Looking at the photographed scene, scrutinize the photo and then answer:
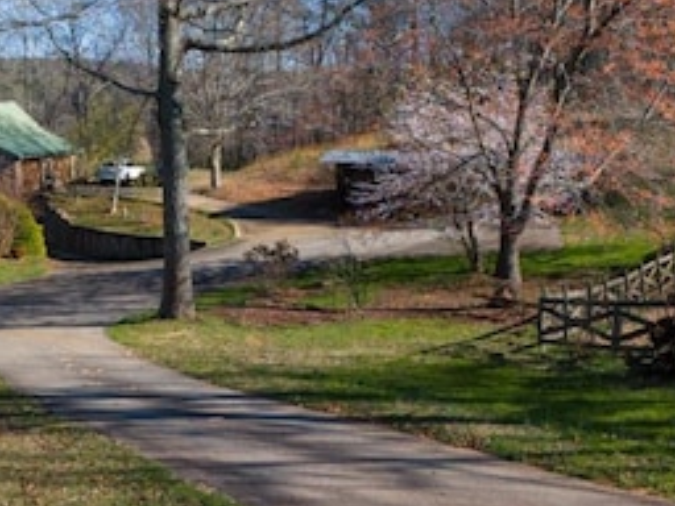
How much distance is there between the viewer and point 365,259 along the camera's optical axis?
36.1 metres

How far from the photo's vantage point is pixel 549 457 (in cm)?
1168

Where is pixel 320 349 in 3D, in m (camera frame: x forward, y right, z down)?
(20.17, -0.35, 1.76)

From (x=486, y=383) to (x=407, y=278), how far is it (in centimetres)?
1539

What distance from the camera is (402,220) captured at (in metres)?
36.5

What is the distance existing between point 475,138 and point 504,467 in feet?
56.6

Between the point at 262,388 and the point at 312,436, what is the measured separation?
3191 millimetres

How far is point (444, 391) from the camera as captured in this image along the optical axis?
51.0ft

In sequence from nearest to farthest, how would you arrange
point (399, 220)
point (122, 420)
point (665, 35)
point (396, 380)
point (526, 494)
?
point (526, 494)
point (122, 420)
point (396, 380)
point (665, 35)
point (399, 220)

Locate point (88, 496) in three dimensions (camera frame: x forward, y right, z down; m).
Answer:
(9.29, -2.16, 2.12)

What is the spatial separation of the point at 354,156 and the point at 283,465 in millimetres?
39671

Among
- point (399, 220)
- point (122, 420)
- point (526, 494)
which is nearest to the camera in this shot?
point (526, 494)

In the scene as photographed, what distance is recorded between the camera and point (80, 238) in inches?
1768

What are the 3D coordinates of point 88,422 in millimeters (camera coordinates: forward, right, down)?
(12687, -2956, 2028)

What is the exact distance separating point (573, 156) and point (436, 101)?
12.3 feet

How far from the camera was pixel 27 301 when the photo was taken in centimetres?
3123

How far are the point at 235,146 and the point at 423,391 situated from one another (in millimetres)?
57802

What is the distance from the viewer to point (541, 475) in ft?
36.0

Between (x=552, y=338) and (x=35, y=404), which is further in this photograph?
(x=552, y=338)

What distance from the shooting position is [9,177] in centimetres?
5006

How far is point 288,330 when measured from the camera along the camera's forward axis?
23.1m

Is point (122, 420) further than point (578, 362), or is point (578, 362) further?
point (578, 362)

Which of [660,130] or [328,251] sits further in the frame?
[328,251]
